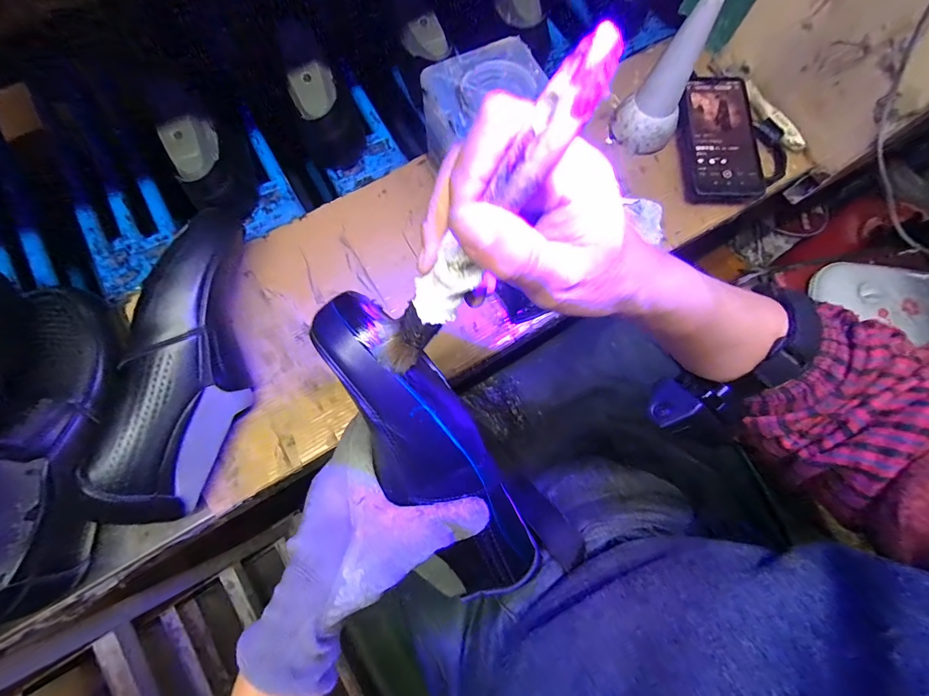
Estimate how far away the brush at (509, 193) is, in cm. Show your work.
Edges: (617, 27), (390, 370)
Physical size across the view ≈ 16.2 cm
Size in the image = √((617 - 390)² + (370 - 27)²) = 411 px
Focal length ≈ 390 px
Depth = focal length · physical size / size in the image = 390 · 16.2 / 411 = 15.4 cm
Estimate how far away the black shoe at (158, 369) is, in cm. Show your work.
Edges: (230, 210), (124, 524)
Physical size across the view ≈ 29.3 cm
Size in the image = √((230 - 124)² + (524 - 210)²) = 331 px
Depth = focal length · physical size / size in the image = 390 · 29.3 / 331 = 34.5 cm
